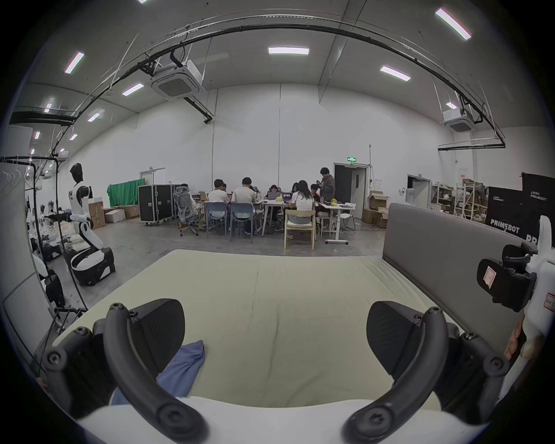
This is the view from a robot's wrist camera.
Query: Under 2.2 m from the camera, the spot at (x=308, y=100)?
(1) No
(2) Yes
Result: (1) No
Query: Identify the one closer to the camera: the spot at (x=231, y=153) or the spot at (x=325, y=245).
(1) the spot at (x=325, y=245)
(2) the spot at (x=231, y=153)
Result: (1) the spot at (x=325, y=245)
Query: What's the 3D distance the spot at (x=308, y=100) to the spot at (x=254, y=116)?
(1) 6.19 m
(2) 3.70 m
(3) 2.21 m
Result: (3) 2.21 m
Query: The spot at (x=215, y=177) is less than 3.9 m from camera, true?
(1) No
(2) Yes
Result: (1) No
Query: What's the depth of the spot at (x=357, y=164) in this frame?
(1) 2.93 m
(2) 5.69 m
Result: (2) 5.69 m
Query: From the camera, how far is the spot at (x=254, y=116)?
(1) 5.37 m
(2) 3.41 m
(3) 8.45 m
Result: (1) 5.37 m
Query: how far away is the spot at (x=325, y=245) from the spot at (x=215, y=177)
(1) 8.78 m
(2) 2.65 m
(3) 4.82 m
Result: (3) 4.82 m
